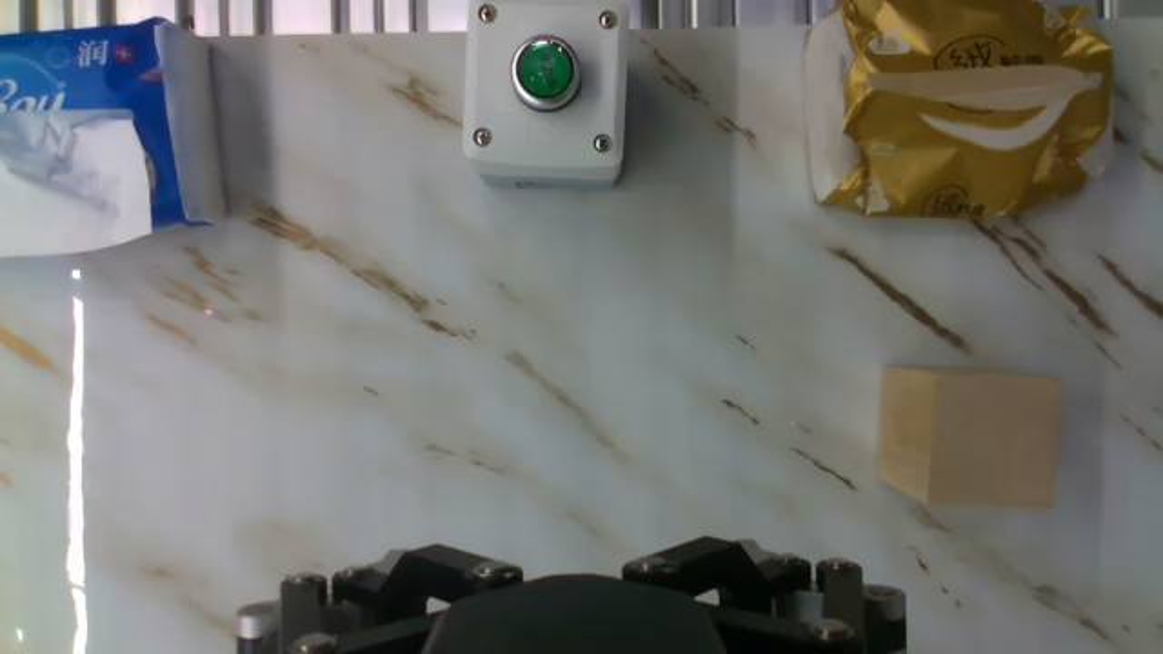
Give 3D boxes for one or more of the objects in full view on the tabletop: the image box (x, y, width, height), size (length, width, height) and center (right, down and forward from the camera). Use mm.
- wooden block: [878, 367, 185, 142], [62, 59, 60], [181, 50, 396] mm

